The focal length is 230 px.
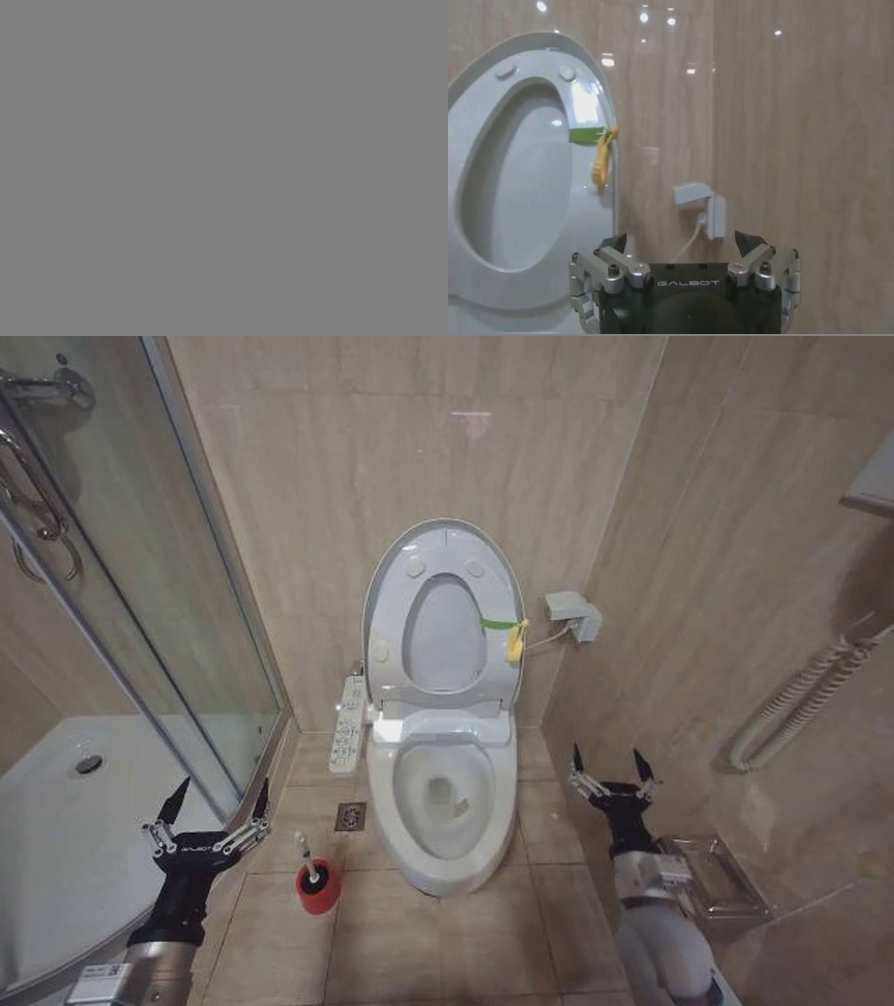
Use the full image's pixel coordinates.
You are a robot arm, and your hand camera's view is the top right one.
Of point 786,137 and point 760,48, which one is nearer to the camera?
point 786,137

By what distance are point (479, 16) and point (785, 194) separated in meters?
0.95

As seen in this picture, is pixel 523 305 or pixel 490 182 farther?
pixel 490 182

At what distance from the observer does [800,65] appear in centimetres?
31.0

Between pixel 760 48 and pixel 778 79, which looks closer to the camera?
pixel 778 79

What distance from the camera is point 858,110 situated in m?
0.22

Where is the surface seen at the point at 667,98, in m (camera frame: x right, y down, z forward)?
(-0.020, -0.194, 0.816)

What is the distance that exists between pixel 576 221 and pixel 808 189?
37.0 cm

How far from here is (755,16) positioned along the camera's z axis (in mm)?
464

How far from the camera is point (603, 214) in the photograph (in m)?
0.41

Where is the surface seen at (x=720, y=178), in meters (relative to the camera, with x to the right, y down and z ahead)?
(0.143, 0.017, 0.683)

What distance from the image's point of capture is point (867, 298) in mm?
200

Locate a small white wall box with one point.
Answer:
(699, 203)

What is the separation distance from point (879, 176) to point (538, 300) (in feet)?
1.59

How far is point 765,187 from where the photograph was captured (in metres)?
0.40

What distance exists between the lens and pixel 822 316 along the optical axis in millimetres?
251

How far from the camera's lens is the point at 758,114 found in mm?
433

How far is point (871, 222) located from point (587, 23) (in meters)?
0.85
